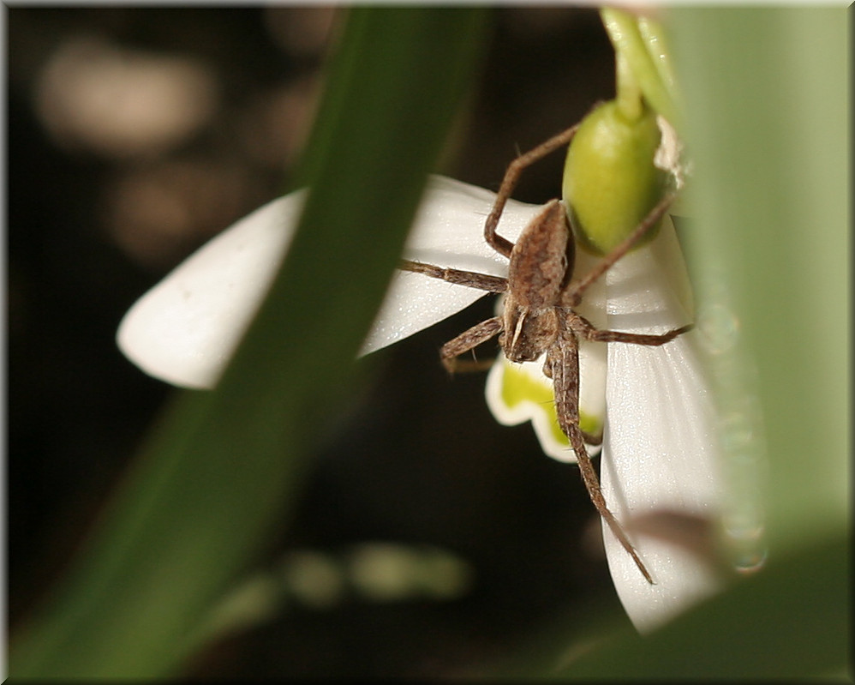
Query: Please report the distance between the lens and the spider at (549, 309). Round it.
Result: 8 centimetres
Query: Tell me how far into the scene the snowdrop flower sits, measured from the camera. Round it.
Result: 7 centimetres
